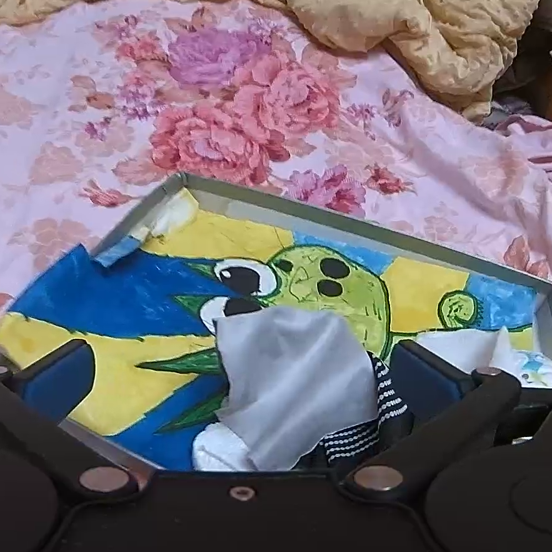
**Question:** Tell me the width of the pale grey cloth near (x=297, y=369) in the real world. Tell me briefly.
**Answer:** The pale grey cloth near (x=297, y=369) is roughly 74 millimetres across.

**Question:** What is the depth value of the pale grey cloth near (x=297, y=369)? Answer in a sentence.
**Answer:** From where the picture was taken, the pale grey cloth near (x=297, y=369) is about 233 millimetres away.

